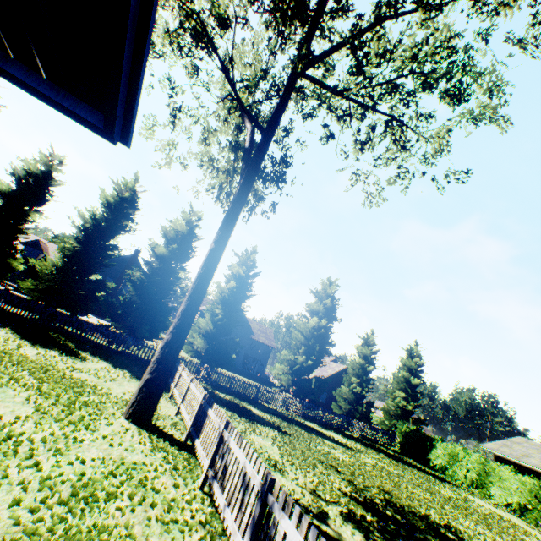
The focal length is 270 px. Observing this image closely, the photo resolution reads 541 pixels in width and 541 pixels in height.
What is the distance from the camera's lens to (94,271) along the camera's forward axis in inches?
762

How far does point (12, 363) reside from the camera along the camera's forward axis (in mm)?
8516

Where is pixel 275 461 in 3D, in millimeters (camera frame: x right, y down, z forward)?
(201, 6959, 9875)

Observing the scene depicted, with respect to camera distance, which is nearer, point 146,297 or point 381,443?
point 146,297

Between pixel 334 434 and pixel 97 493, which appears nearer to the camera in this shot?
pixel 97 493

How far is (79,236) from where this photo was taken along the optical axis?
1827 cm

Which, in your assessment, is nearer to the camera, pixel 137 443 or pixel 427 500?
pixel 137 443

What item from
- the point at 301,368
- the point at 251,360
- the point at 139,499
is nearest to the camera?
the point at 139,499

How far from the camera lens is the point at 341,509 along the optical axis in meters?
7.88

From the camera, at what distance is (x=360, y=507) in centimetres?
857

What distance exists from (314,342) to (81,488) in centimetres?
2422

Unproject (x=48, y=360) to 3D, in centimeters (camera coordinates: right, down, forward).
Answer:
(-861, 349, 1049)

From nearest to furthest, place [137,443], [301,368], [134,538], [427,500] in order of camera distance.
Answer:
1. [134,538]
2. [137,443]
3. [427,500]
4. [301,368]

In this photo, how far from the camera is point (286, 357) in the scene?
84.6ft

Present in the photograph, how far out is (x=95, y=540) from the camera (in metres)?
3.62

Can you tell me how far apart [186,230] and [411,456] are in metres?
30.2

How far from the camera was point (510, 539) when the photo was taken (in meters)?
12.1

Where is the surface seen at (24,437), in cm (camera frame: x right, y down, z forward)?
(-469, 318, 515)

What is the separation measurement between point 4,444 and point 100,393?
175 inches

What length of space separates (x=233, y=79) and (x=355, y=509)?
49.1 feet

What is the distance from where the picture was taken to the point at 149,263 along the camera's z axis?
2009 centimetres

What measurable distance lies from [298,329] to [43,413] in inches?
945

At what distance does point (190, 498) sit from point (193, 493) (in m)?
0.22
